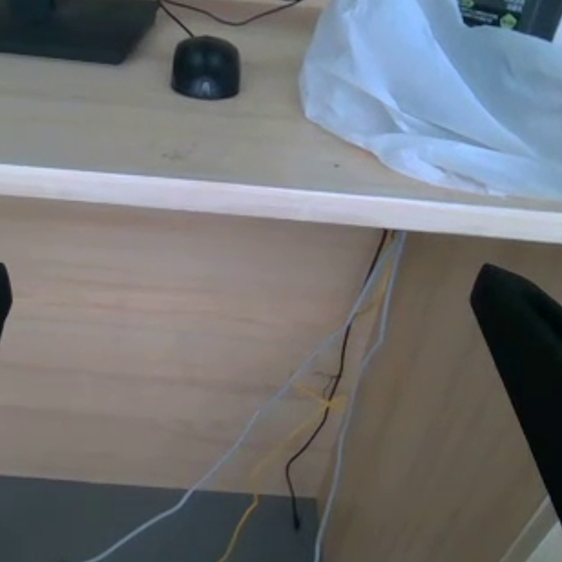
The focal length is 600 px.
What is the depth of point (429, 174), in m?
0.325
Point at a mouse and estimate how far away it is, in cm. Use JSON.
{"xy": [205, 79], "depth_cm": 40.4}
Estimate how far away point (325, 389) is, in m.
0.976
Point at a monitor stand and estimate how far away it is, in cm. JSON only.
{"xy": [33, 20], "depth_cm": 49.9}
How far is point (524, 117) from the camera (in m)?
0.285
